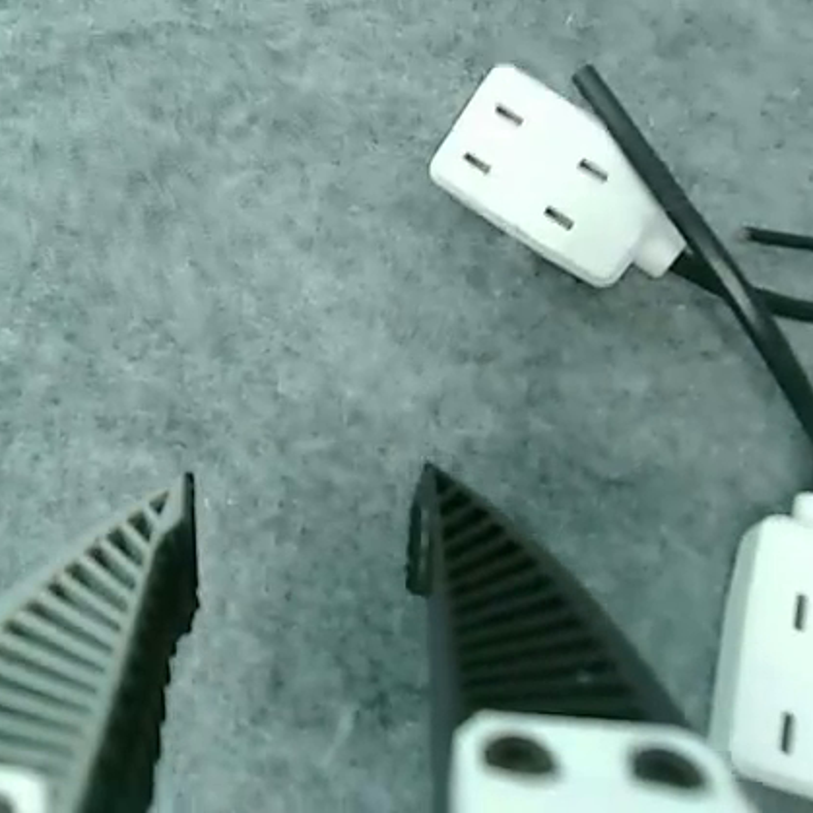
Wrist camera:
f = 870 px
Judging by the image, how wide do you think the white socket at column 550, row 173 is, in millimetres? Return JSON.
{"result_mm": 29}
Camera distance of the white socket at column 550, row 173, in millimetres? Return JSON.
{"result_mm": 192}
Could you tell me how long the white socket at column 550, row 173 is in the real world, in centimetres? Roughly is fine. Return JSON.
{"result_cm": 6}
